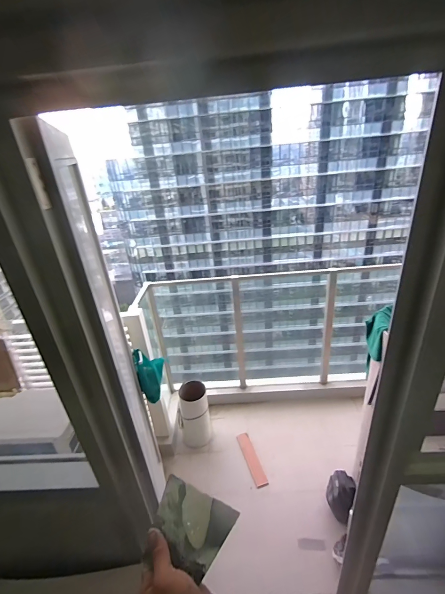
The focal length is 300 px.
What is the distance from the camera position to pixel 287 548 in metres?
1.719

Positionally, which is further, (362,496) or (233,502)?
(233,502)

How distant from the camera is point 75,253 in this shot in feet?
2.312

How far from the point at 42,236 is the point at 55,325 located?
7.69 inches

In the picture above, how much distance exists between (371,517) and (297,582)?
1032 mm

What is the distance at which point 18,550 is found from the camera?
129.8 centimetres

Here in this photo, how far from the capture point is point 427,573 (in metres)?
1.344

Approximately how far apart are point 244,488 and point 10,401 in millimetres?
1531

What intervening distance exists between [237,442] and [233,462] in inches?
5.76

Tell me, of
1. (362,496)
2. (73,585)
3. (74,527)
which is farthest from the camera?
(74,527)

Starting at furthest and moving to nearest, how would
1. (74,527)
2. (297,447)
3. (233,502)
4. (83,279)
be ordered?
1. (297,447)
2. (233,502)
3. (74,527)
4. (83,279)

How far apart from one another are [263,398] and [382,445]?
185.3 centimetres

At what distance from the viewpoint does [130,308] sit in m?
1.826

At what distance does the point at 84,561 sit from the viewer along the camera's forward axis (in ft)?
4.804

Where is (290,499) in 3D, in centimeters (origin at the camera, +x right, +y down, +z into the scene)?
(42.4, 126.9, 187.4)

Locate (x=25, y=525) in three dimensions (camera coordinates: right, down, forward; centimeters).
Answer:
(-85.7, 99.5, 129.9)

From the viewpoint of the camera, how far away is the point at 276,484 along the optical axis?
1951 mm

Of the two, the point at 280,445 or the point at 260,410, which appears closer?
the point at 280,445

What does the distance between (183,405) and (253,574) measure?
1.012m

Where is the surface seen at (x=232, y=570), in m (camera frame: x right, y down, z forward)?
(0.055, 1.571, 1.714)

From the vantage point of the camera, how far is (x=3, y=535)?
1235mm

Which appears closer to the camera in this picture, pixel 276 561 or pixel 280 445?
pixel 276 561

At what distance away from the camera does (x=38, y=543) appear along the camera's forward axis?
134.6 cm
